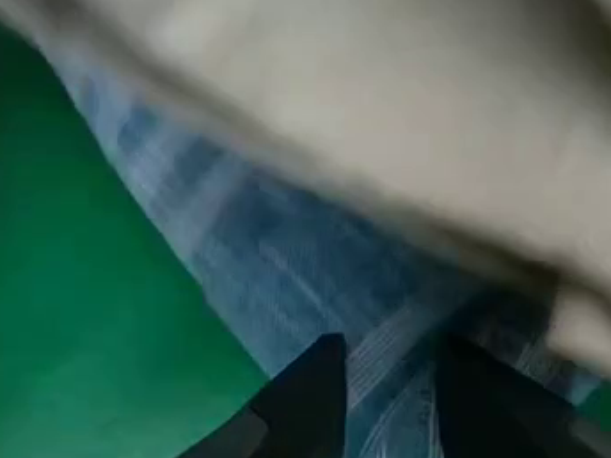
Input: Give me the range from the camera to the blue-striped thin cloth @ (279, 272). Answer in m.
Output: I'd say 0.124 m.
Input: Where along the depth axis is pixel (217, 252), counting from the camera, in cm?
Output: Roughly 13.1 cm.
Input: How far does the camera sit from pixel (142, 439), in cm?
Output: 11.6 cm or so.
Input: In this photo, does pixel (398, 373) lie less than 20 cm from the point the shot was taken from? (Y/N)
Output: Y.
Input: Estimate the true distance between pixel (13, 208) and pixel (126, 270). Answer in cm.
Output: They're about 3.2 cm apart.
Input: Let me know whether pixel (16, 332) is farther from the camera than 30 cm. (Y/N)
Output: N.
